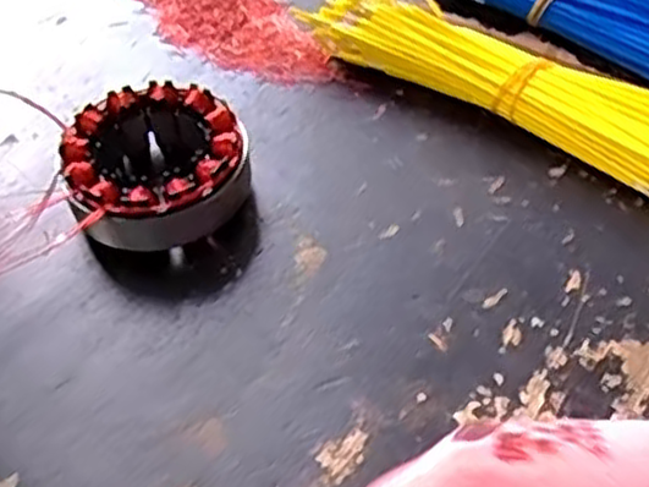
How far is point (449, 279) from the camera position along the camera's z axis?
1.290 ft

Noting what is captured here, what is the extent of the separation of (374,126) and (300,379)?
0.161 metres

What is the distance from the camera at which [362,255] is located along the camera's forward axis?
0.406 metres

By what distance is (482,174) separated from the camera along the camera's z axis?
0.437 m

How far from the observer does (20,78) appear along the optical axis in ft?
1.652

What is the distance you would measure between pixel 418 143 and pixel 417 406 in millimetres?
158

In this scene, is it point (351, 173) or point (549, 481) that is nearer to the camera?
point (549, 481)

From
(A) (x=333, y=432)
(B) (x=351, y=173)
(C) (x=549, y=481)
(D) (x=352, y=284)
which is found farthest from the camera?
(B) (x=351, y=173)

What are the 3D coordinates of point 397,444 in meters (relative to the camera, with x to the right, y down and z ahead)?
(0.028, 0.077, 0.339)

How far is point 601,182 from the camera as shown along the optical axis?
0.429m

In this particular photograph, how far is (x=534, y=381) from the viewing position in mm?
356

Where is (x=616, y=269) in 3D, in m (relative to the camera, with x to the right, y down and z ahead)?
(0.130, 0.012, 0.392)

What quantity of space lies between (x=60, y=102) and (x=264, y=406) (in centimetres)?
23.4

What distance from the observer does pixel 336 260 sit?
1.326ft

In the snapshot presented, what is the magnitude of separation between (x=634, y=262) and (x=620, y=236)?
0.051 feet

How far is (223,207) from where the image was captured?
16.78 inches

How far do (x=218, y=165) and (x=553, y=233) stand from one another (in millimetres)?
158

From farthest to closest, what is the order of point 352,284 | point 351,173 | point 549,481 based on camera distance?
point 351,173 > point 352,284 > point 549,481

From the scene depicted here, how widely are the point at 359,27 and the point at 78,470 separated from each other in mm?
273

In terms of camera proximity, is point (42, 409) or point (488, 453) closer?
point (488, 453)

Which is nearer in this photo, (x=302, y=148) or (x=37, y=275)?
(x=37, y=275)

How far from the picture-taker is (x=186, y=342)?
0.378m

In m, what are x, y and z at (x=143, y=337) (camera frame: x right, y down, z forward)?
(-0.078, 0.041, 0.381)
